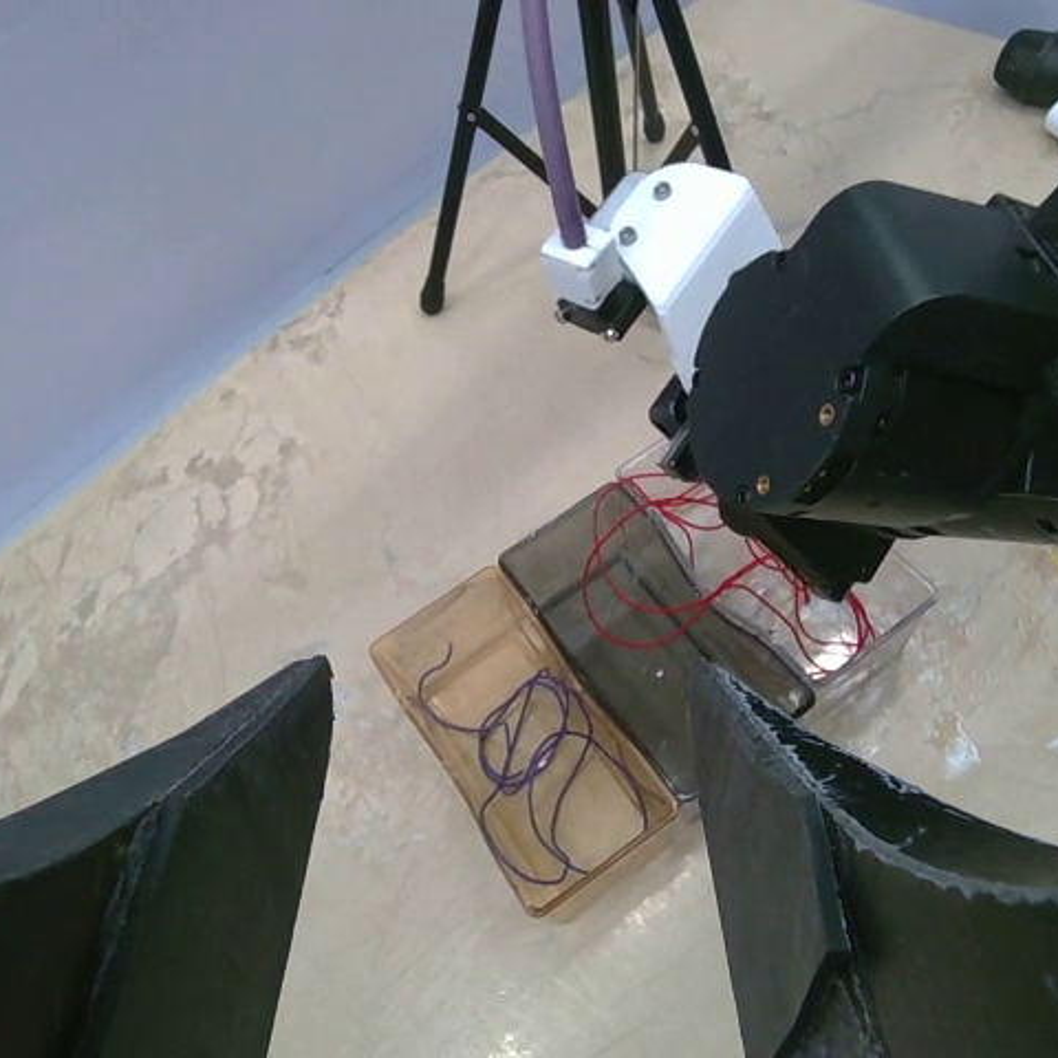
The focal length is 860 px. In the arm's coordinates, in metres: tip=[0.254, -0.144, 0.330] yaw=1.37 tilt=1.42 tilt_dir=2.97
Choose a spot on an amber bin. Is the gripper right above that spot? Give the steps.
Amber bin: at (492, 633)
Spot straight below the gripper: (652, 942)
Gap right in the picture ≈ -0.081 m
Gap up in the picture ≈ 0.169 m
Picture right, in the arm's axes = (cos(yaw), sin(yaw)) = (cos(1.37), sin(1.37)) = (0.199, 0.980)
Picture up, in the arm's axes = (-sin(yaw), cos(yaw)) = (-0.980, 0.199)
Move = gap right × picture right + gap up × picture up = -0.081 × (0.199, 0.980) + 0.169 × (-0.980, 0.199) = (-0.182, -0.046) m
Target = tip + move = (0.254, -0.144) + (-0.182, -0.046) = (0.072, -0.190) m
Distance to move = √((-0.182)² + (-0.046)²) = 0.188 m
Lined up (within 0.02 m)? 0.188 ≥ 0.02, so no
